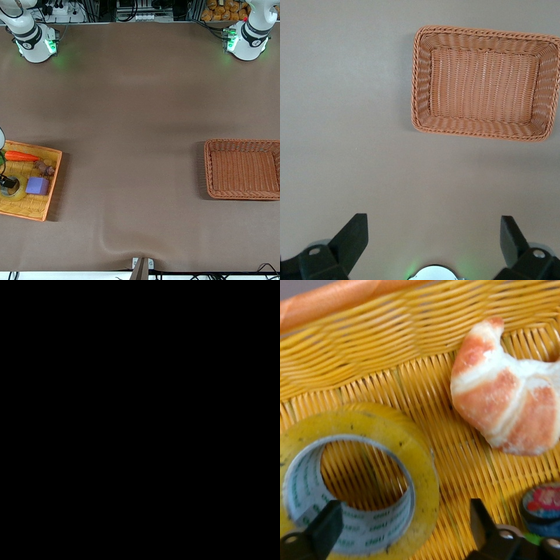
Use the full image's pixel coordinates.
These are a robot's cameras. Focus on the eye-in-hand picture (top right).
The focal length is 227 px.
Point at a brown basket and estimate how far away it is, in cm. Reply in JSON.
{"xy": [423, 120], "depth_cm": 57.6}
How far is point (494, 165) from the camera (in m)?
0.64
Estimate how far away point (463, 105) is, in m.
0.60
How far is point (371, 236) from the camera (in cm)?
69.5
